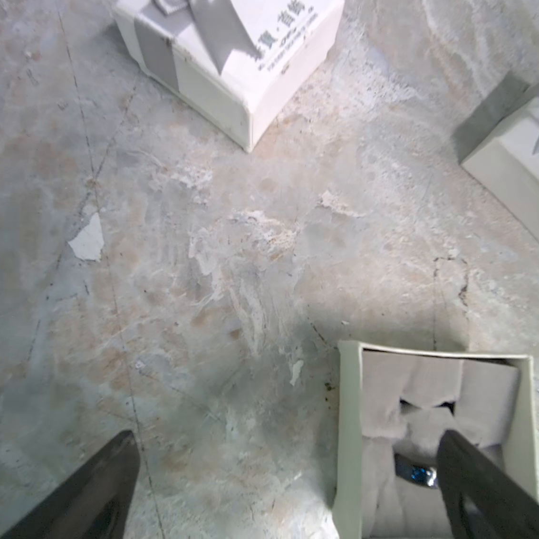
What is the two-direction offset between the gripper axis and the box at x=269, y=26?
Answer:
0.8 cm left, then 11.0 cm up
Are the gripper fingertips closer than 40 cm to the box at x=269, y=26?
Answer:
Yes
